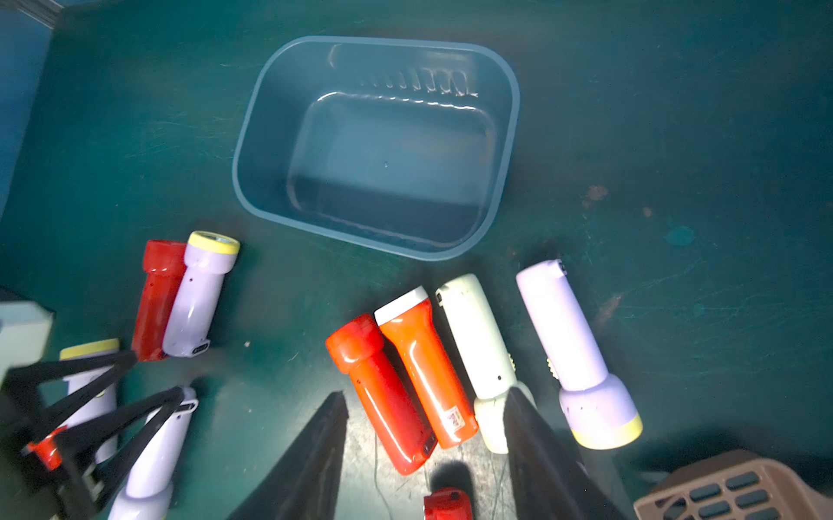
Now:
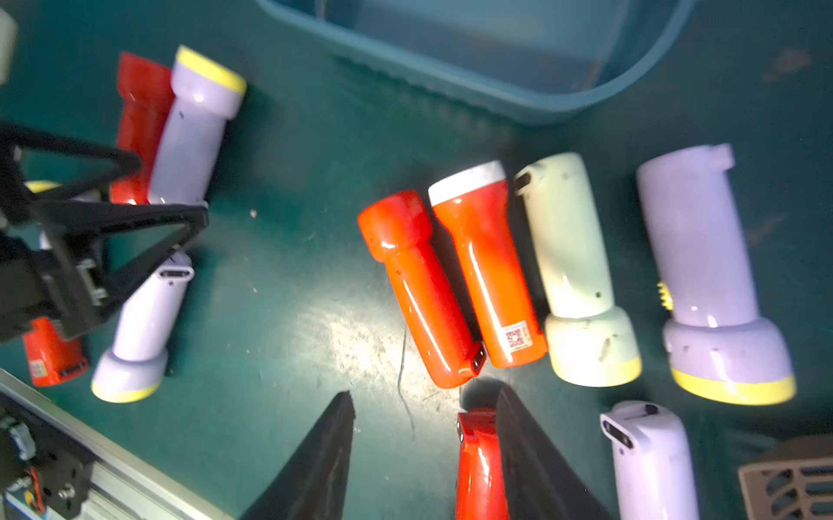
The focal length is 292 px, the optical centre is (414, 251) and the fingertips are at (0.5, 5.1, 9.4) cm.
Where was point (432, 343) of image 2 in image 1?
[391, 437]
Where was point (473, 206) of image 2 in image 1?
[407, 322]
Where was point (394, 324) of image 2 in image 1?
[366, 423]
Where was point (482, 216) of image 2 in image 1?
[415, 329]
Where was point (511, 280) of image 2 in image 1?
[444, 374]
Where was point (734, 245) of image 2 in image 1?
[580, 327]
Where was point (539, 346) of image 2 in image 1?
[470, 424]
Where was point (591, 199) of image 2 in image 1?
[486, 305]
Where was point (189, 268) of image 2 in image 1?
[194, 400]
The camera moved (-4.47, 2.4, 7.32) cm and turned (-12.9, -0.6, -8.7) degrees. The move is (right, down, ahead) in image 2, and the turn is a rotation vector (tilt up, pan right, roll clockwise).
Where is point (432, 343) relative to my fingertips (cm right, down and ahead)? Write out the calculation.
Match in image 1: (391, 437)
Lens distortion: small
Without the rotation = (391, 437) rotated by (12.9, 0.6, 8.7) degrees = (376, 350)
Parallax in x = 376 - 432 = -56 px
Pixels from centre = 376 - 414 = -38 px
Depth = (focal length · move right - pixels from centre · move ahead) / parallax = (292 · (-4.47) - (-38) · 7.32) / (-56) = (-1305.24 - (-278.16)) / (-56) = -1027.08 / (-56) = 18.3 cm
Right of the camera ≈ 1.2 cm
Down from the camera ≈ 5.4 cm
From the fingertips = (right, down, depth) - fingertips = (1.2, 5.4, 18.3) - (0.5, 5.1, 9.4) = (0.7, 0.3, 8.9) cm
Is that point where the fingertips would close? no
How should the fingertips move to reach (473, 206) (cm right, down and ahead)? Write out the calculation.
Match in image 1: (407, 322)
Lens distortion: small
Without the rotation = (407, 322) rotated by (12.9, 0.6, 8.7) degrees = (405, 254)
Parallax in x = 405 - 473 = -68 px
Pixels from centre = 405 - 414 = -9 px
Depth = (focal length · move right - pixels from centre · move ahead) / parallax = (292 · (-4.47) - (-9) · 7.32) / (-68) = (-1305.24 - (-65.88)) / (-68) = -1239.36 / (-68) = 18.2 cm
Right of the camera = (x - centre x) · depth / focal length = (473 - 414) · 18.2 / 292 = 3.7 cm
Down from the camera = (y - centre y) · depth / focal length = (206 - 251) · 18.2 / 292 = -2.8 cm
From the fingertips = (right, down, depth) - fingertips = (3.7, -2.8, 18.2) - (0.5, 5.1, 9.4) = (3.2, -7.9, 8.8) cm
Is that point where the fingertips would close? no
